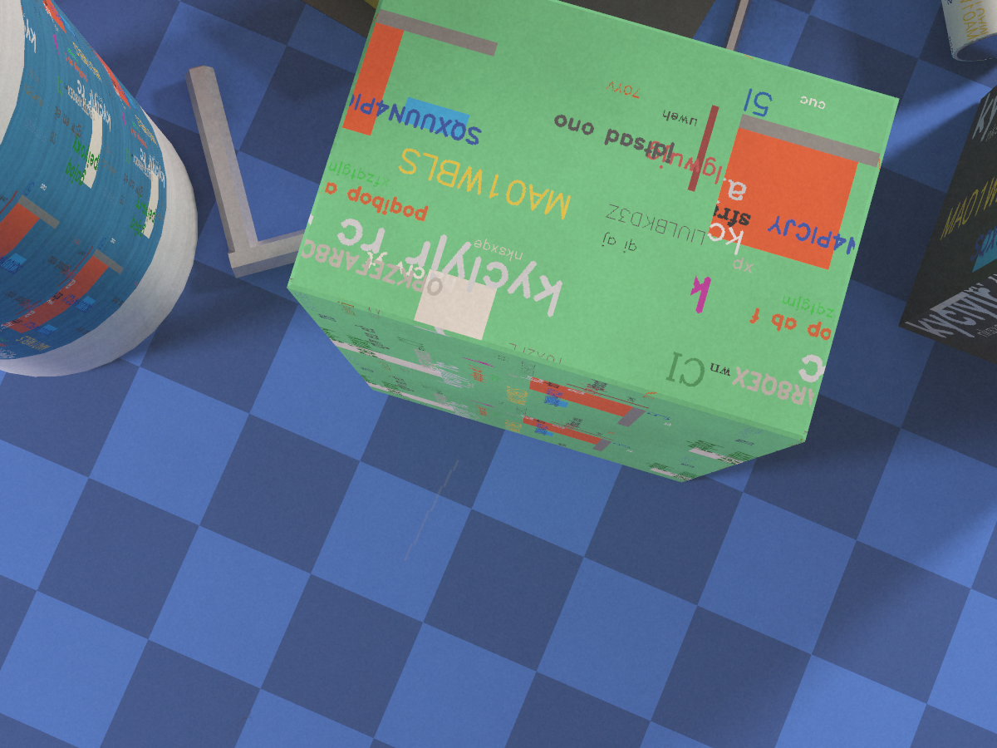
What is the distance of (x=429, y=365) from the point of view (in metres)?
0.304

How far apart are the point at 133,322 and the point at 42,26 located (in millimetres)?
128

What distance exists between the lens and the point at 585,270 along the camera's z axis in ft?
0.815

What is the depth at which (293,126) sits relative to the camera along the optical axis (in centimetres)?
42.7

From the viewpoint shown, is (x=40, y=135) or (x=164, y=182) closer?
(x=40, y=135)

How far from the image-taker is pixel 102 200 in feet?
1.081

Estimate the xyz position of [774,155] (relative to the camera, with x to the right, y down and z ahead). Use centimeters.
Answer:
(4.9, -3.9, 25.1)

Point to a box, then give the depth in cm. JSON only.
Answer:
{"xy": [591, 229], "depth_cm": 24.9}

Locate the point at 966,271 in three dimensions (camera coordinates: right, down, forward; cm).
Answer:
(12.0, -2.6, 36.4)

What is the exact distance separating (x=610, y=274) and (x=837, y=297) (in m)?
0.040

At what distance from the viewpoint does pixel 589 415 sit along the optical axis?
30.9 centimetres

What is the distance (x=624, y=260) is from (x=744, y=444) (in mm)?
50

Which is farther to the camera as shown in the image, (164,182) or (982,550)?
(982,550)

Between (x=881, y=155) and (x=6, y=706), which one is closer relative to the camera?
(x=881, y=155)

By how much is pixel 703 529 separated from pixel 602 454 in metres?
0.040

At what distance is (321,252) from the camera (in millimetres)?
249

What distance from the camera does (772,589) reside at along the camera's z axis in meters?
0.410

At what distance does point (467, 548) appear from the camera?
1.351 feet
